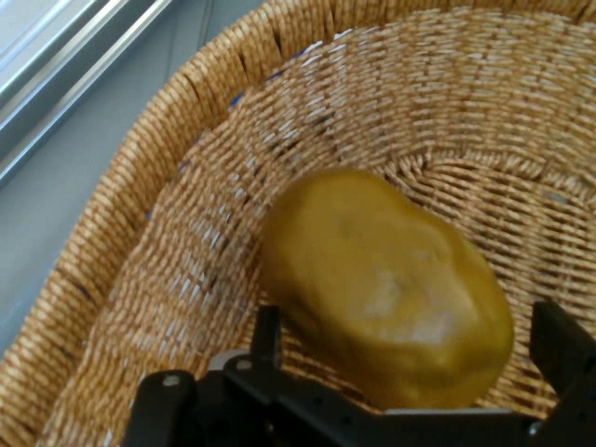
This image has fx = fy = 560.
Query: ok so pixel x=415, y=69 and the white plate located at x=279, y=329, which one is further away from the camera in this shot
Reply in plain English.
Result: I don't see any white plate in this image.
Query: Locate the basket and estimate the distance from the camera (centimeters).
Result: x=169, y=233, 20 centimeters
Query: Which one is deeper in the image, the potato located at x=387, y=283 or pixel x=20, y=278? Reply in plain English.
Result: When pixel x=20, y=278 and the potato located at x=387, y=283 are compared by camera distance, the farther is pixel x=20, y=278.
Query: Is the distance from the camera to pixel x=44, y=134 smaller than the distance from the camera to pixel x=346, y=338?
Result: No
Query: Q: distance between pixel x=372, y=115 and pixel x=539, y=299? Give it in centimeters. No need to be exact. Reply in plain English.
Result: Between pixel x=372, y=115 and pixel x=539, y=299, the distance is 10 centimeters.
